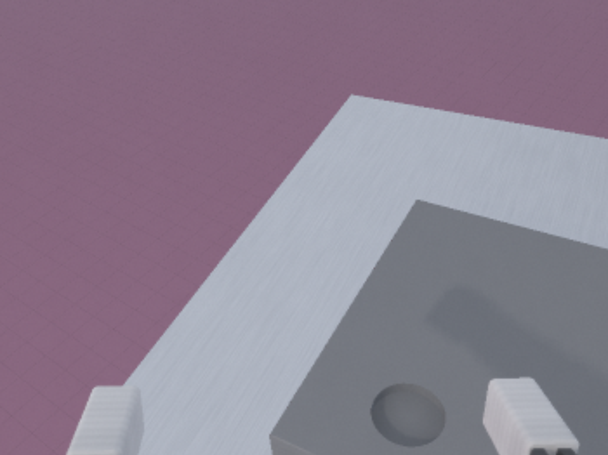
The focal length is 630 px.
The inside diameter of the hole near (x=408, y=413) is 2.4 cm.
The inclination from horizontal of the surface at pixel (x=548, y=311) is 0°.
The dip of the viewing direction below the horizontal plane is 41°.
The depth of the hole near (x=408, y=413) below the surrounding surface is 0.5 cm.
